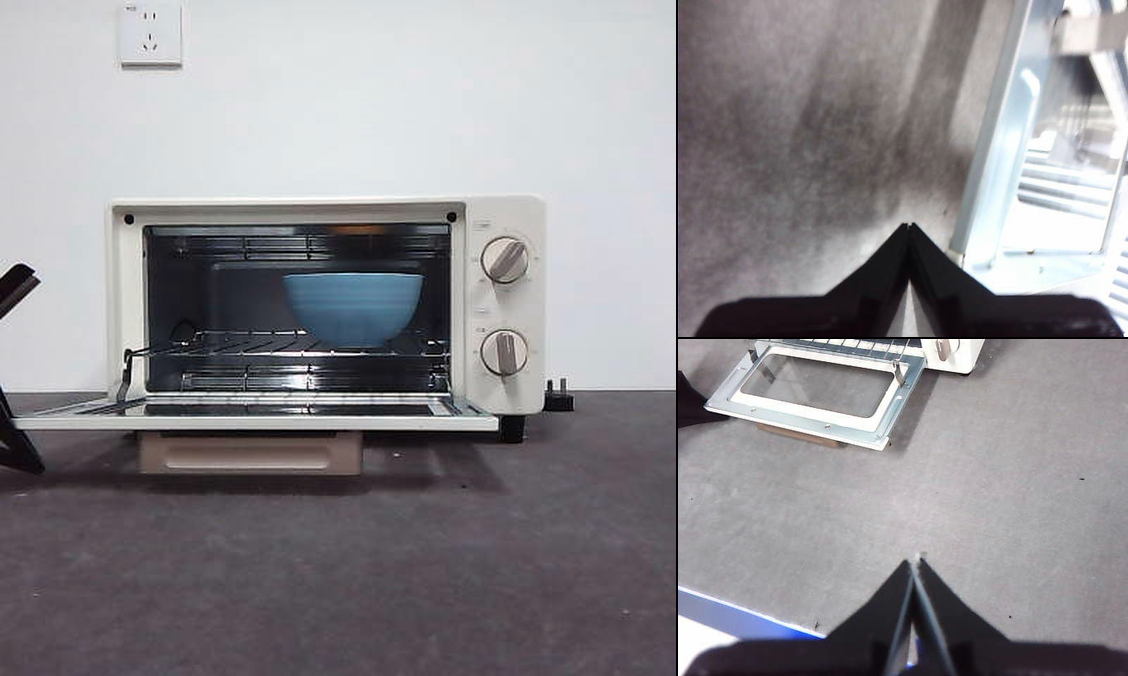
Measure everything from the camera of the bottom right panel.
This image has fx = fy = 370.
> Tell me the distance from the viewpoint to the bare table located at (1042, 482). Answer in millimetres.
441 mm.
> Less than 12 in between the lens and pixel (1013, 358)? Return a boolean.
False
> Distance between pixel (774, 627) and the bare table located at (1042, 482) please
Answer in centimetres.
35.1 cm.
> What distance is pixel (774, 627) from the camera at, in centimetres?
42.5 cm.
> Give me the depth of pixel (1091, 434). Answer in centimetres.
45.7 cm.
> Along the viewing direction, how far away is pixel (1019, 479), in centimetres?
44.9 cm.
